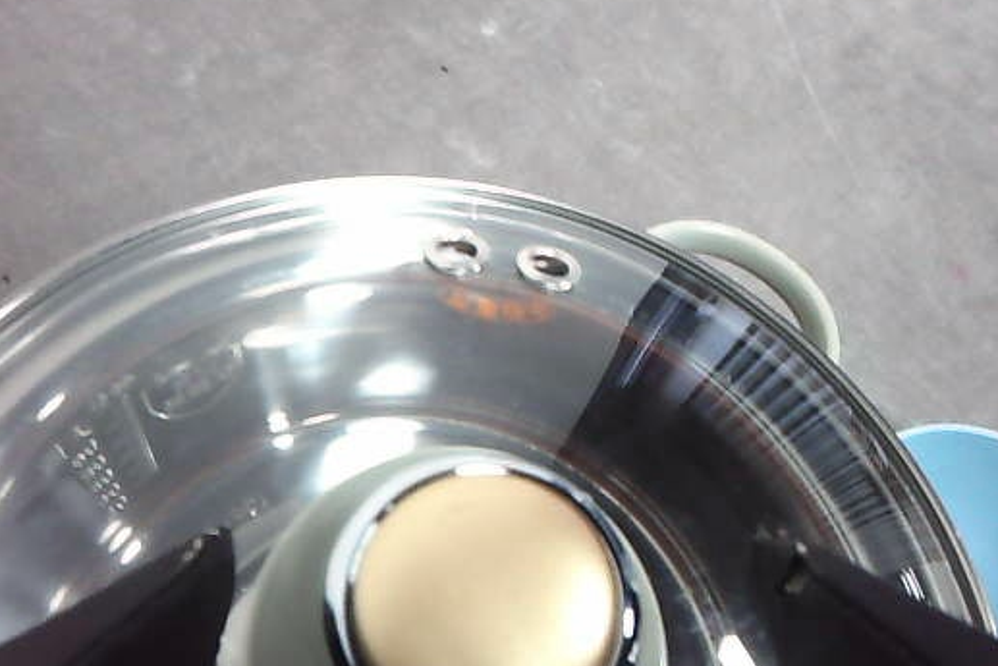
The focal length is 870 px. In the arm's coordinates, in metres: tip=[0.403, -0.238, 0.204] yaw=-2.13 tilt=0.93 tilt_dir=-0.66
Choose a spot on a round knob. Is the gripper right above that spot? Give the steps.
Round knob: pixel (479, 614)
Going straight down, the gripper lands at: (491, 551)
Offset right in the image: about -0.001 m
Offset up in the image: about -0.009 m
Image right, in the arm's axes = (cos(yaw), sin(yaw)) = (cos(-2.13), sin(-2.13)) = (-0.531, -0.848)
Image up, in the arm's axes = (-sin(yaw), cos(yaw)) = (0.848, -0.531)
Move = offset right * image right + offset up * image up = -0.001 * (-0.531, -0.848) + (-0.009) * (0.848, -0.531) = (-0.007, 0.006) m
New position = tip + move = (0.403, -0.238) + (-0.007, 0.006) = (0.396, -0.232) m
Length of the move = sqrt((-0.007)^2 + 0.006^2) = 0.009 m
Lined up (within 0.02 m)? 0.009 < 0.02, so yes
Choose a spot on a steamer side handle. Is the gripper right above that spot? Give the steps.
Steamer side handle: pixel (769, 265)
Going straight down, the gripper lands at: (491, 551)
Offset right in the image: about 0.092 m
Offset up in the image: about 0.119 m
Image right, in the arm's axes = (cos(yaw), sin(yaw)) = (cos(-2.13), sin(-2.13)) = (-0.531, -0.848)
Image up, in the arm's axes = (-sin(yaw), cos(yaw)) = (0.848, -0.531)
Move = offset right * image right + offset up * image up = 0.092 * (-0.531, -0.848) + 0.119 * (0.848, -0.531) = (0.052, -0.141) m
New position = tip + move = (0.403, -0.238) + (0.052, -0.141) = (0.455, -0.379) m
Length of the move = sqrt(0.052^2 + (-0.141)^2) = 0.150 m
Lined up (within 0.02 m)? 0.150 >= 0.02, so no
